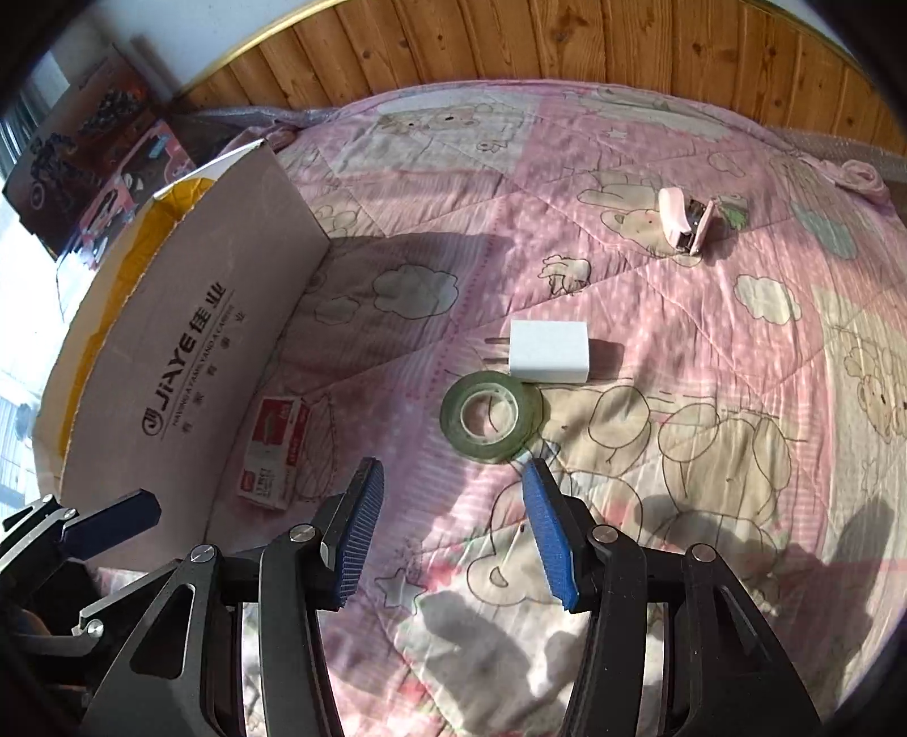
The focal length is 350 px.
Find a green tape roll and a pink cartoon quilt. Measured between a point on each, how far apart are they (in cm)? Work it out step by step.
Green tape roll: pixel (486, 449), depth ≈ 17.7 cm
Pink cartoon quilt: pixel (738, 415), depth ≈ 14.8 cm
Offset across the image ≈ 14.6 cm
Depth offset = 17.7 - 14.8 = 2.9 cm
Distance = √(offset across the image² + depth offset²) = √(14.6² + 2.9²) = 14.9 cm
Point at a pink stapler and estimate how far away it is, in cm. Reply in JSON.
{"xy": [685, 218], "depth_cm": 18.9}
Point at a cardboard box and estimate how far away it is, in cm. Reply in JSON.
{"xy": [184, 354], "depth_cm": 17.1}
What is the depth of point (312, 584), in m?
0.064
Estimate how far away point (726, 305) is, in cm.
17.7
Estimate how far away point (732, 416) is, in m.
0.149
